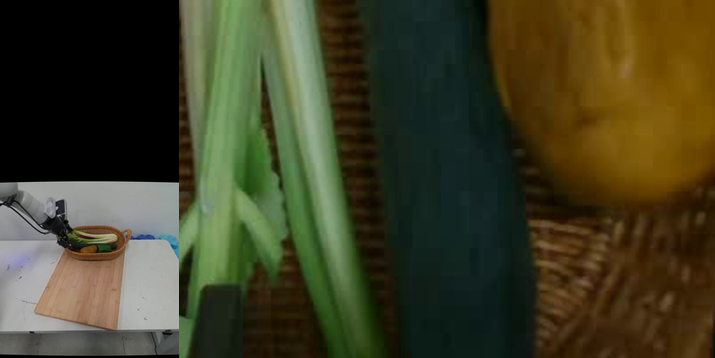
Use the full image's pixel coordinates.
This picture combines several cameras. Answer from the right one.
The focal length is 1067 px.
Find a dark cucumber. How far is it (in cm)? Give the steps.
Location: (431, 174)
Endpoints: (373, 128), (501, 112)
Apparent size = sqrt((501 - 373)**2 + (128 - 112)**2) = 129 px
Physical size ~ 3.3 cm
Depth = focal length * physical size / apparent size = 1067 * 3.3 / 129 = 27.3 cm
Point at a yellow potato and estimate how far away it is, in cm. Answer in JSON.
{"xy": [618, 6], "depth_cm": 24.2}
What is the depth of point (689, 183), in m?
0.25
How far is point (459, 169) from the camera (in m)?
0.26
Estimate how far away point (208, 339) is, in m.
0.16
